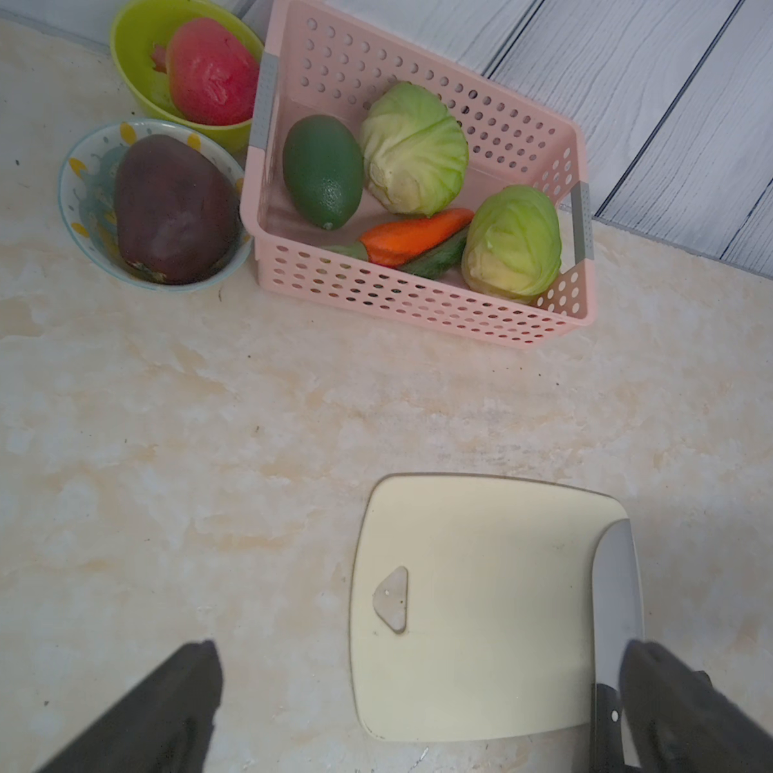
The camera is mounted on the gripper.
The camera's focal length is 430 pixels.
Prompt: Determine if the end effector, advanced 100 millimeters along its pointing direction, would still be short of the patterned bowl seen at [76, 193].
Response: yes

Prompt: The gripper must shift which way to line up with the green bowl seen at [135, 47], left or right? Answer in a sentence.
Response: To center on the green bowl seen at [135, 47], the arm must translate left.

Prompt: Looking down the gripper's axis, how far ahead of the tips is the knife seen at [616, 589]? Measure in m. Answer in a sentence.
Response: Only counting the approach direction, the knife seen at [616, 589] is forward of the fingertip plane by 0.235 meters.

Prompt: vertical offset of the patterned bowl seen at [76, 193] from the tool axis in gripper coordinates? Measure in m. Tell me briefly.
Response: Go 0.072 meters up.

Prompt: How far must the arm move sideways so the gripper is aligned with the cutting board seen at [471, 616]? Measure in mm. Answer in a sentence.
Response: To be in line with the cutting board seen at [471, 616], the fingertips should slide 59 millimeters right.

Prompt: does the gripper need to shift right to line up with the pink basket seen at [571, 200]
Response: yes

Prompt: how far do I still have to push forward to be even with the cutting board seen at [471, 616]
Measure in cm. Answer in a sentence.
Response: Looking down the gripper's axis, the fingertips are behind the cutting board seen at [471, 616] by 18.3 centimeters.

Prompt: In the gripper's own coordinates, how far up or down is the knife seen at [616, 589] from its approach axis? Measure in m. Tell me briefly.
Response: Move the gripper 0.259 meters down.

